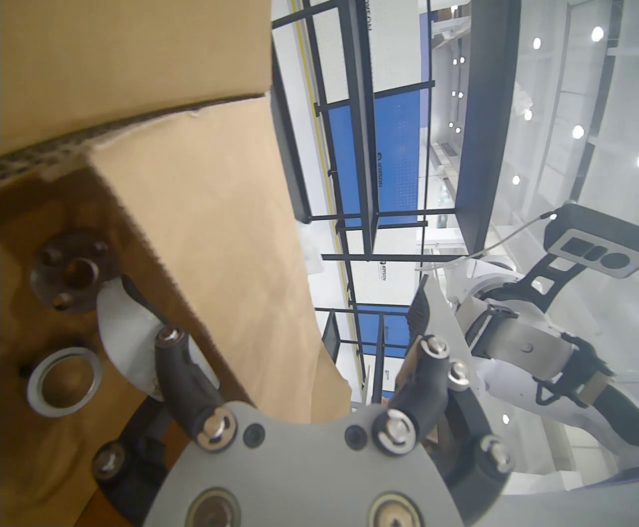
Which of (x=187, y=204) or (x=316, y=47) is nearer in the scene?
(x=187, y=204)

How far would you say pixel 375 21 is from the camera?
6.533ft

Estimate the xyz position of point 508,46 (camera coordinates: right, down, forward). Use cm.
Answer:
(42.5, -46.3, 44.1)

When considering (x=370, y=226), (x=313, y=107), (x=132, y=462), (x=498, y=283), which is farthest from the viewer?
(x=313, y=107)

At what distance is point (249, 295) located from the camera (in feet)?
0.396

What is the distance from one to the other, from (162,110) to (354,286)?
3.897 metres

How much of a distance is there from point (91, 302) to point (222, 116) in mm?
160

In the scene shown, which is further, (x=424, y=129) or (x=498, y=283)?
(x=424, y=129)

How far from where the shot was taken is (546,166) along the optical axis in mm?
3920

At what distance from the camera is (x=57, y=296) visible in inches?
5.69

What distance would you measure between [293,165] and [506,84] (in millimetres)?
782

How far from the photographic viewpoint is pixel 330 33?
212.3cm

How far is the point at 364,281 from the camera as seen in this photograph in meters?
3.750

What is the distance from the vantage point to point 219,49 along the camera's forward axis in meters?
0.084

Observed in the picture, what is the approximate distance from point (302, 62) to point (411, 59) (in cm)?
102.0

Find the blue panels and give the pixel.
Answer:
(394, 164)

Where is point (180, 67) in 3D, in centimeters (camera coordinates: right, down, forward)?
(-3.9, -6.2, 7.0)

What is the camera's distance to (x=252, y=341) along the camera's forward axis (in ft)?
0.394
